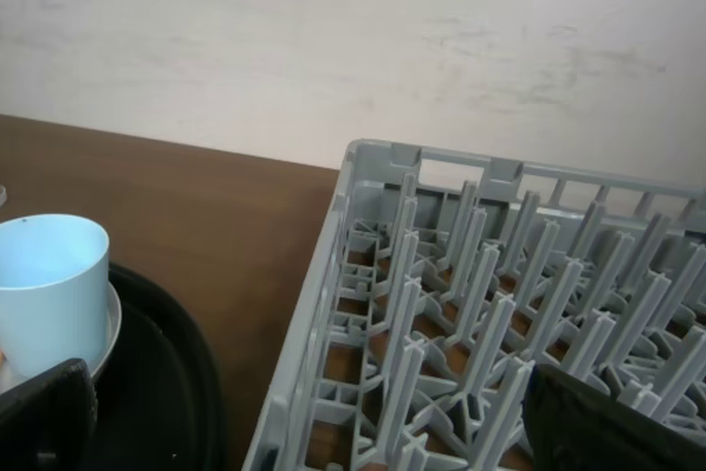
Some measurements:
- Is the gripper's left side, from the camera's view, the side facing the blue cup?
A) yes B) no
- A) yes
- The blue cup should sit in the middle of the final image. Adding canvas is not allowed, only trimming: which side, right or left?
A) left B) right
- B) right
